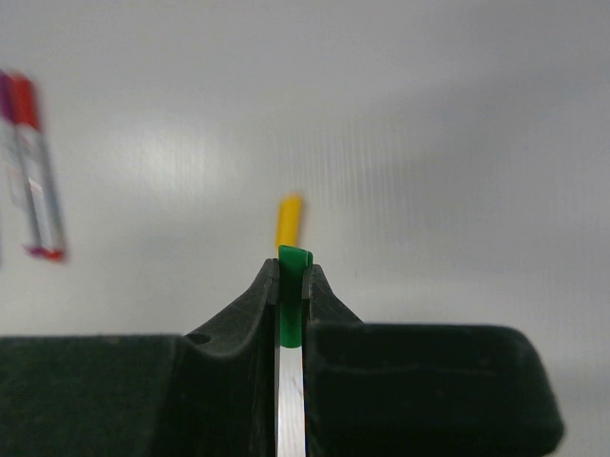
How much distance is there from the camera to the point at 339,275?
0.241m

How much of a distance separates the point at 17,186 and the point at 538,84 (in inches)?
14.69

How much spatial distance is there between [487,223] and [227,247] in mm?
168

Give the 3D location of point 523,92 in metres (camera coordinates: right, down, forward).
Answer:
(0.132, -0.083, 0.232)

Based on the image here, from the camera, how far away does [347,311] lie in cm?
9.4

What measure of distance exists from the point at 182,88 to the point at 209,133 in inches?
1.63

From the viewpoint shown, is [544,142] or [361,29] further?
[361,29]

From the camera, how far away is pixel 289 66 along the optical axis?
0.258m

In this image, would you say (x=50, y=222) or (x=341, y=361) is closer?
(x=341, y=361)

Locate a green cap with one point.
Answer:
(294,276)

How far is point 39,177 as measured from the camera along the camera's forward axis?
0.276 m

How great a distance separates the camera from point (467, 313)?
0.227 meters

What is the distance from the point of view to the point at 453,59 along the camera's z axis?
0.790 feet

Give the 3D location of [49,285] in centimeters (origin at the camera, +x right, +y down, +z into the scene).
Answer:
(-19.4, 4.4, 27.3)

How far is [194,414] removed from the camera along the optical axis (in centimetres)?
3.6

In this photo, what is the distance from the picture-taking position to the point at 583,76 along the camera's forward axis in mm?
228

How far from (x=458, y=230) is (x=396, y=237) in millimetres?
38

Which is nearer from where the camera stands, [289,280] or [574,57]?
[289,280]
